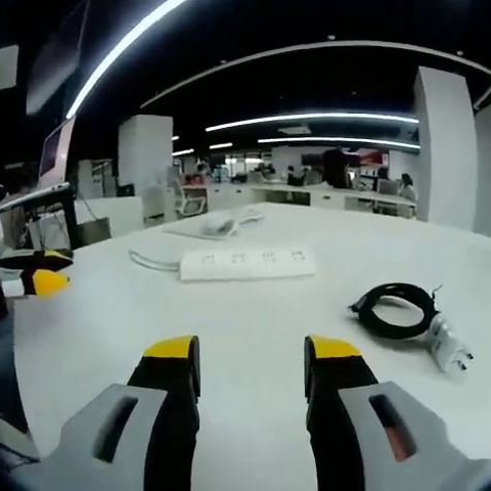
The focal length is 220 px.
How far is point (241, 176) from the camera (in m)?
4.23
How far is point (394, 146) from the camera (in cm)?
397.8
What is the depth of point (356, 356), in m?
0.08
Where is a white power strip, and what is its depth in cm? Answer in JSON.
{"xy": [250, 263], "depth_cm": 31.3}
